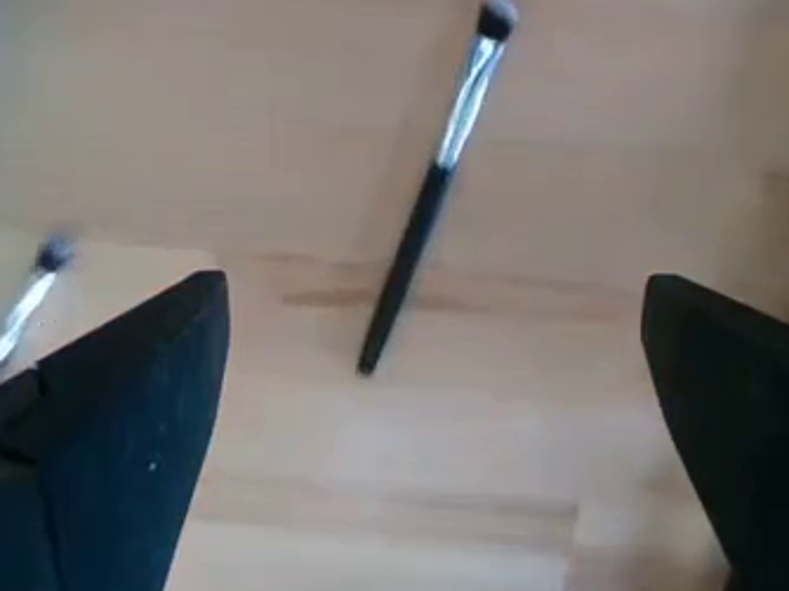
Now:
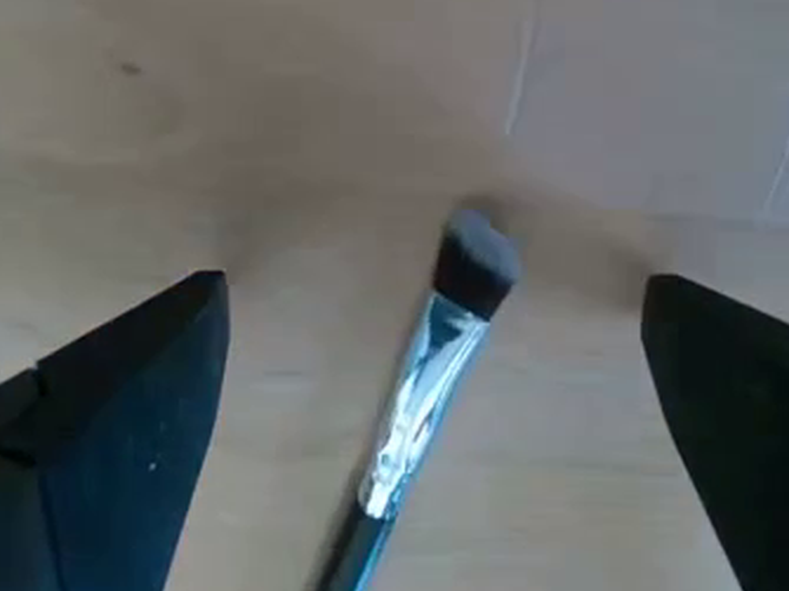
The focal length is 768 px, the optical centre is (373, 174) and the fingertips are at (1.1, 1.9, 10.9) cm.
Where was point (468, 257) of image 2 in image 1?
[493, 16]
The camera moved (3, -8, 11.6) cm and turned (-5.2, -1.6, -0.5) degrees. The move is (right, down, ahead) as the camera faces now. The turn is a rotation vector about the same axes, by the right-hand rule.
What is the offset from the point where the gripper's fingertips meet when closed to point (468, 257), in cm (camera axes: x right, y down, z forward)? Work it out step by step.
Match in image 1: (493, 16)
Lens distortion: small
Corrected for the turn = (493, 16) rotated by (5.2, 1.6, 0.5) degrees = (520, -58)
Disparity in y = -58 - 257 = -315 px
Pixels from centre = -58 - 174 = -232 px
Depth = (focal length × move down - pixels from centre × move ahead) / disparity = (768 × (-8) - (-232) × 11.6) / (-315) = (-6144 - (-2691.2)) / (-315) = -3452.8 / (-315) = 11.0 cm
Right of the camera = (x - centre x) × depth / focal length = (468 - 373) × 11.0 / 768 = 1.4 cm
Down from the camera = (y - centre y) × depth / focal length = (257 - 174) × 11.0 / 768 = 1.2 cm
Offset = (right, down, depth) - fingertips = (1.4, 1.2, 11.0) - (1.1, 1.9, 10.9) = (0.3, -0.7, 0.1) cm
Would closing now pinch that exact spot? yes
